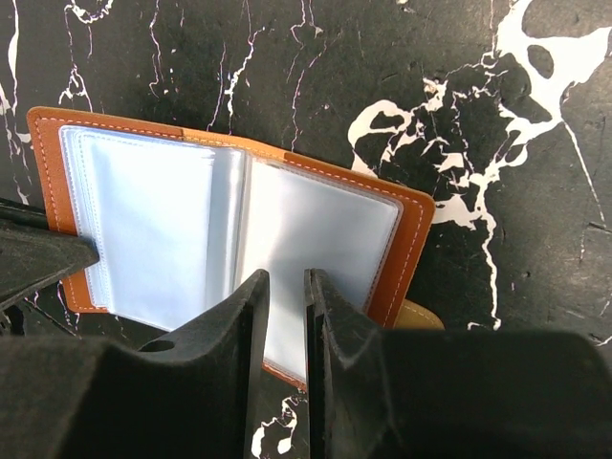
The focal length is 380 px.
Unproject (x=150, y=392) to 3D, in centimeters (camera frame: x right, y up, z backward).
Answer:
(-1.8, -1.8, -4.2)

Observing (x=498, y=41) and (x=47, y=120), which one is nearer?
(x=498, y=41)

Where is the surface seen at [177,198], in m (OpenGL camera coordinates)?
(-0.052, 0.014, -0.152)

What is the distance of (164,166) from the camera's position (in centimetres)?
14.6

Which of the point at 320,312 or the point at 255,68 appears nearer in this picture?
the point at 320,312

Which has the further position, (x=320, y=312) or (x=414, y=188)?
(x=414, y=188)

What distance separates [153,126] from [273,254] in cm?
6.7

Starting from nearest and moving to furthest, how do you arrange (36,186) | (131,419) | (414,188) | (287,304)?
(131,419)
(414,188)
(287,304)
(36,186)

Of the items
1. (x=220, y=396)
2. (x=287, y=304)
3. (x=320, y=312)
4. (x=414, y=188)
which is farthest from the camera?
(x=287, y=304)

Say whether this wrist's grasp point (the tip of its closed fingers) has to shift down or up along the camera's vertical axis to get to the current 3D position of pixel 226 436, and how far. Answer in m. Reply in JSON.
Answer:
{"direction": "down", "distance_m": 0.022}

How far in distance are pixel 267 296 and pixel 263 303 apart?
1.8cm

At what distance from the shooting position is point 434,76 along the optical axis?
0.115m

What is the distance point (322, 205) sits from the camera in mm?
137

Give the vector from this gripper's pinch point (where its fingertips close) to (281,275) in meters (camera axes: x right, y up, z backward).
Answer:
(-0.002, -0.001, -0.007)

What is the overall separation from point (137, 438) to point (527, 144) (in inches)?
4.69

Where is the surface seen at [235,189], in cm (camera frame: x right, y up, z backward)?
(-2.8, 1.7, -14.7)

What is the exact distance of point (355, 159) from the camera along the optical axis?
13.4 centimetres

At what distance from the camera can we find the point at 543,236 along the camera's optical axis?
0.116m

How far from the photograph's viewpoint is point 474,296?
132mm

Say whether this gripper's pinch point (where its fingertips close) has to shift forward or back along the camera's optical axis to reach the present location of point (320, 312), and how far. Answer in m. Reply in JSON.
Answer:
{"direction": "back", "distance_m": 0.052}

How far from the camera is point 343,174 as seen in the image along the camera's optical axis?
133 millimetres

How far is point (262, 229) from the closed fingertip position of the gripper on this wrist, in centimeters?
2.1

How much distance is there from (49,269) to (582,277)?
8.00 inches

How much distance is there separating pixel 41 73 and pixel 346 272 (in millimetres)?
182

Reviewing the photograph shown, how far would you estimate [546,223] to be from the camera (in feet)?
0.376

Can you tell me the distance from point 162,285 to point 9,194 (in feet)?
0.476

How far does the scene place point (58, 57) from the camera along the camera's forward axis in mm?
179
